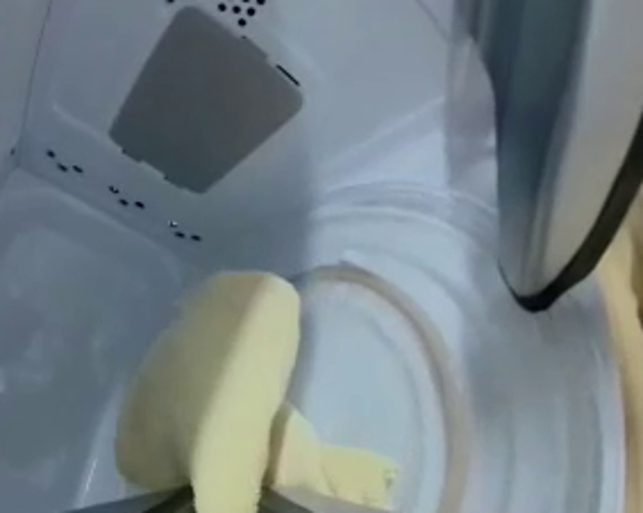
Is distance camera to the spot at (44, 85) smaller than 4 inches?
no

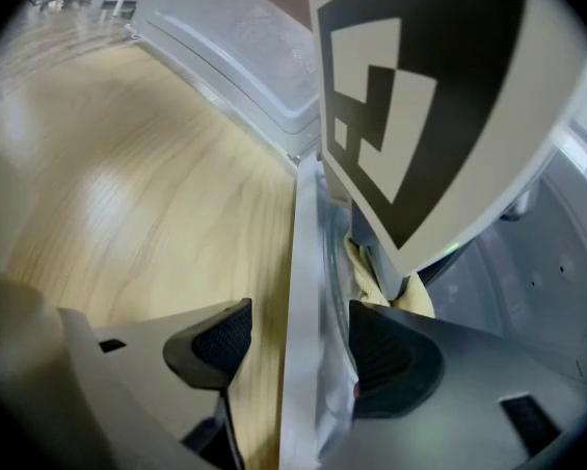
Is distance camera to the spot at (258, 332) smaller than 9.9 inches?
yes

